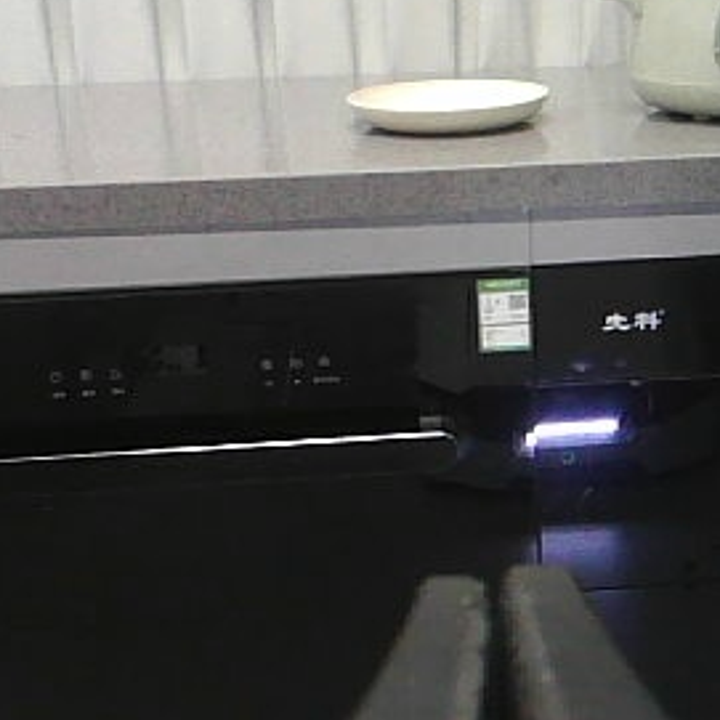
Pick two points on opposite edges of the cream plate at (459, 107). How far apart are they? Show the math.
Physical span ≈ 17.6 cm
Edge pixels: (352, 107), (540, 107)
Span in the image = 540 − 352 = 188 px
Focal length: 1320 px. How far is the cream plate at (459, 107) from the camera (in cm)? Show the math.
Distance from the camera = focal length × physical span / span in the image = 1320 × 17.6 / 188 = 123.6 cm
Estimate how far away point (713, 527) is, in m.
1.211
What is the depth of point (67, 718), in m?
1.209
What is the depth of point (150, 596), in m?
1.178
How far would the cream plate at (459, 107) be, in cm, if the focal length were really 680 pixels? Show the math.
Distance from the camera = focal length × physical span / span in the image = 680 × 17.6 / 188 = 63.7 cm
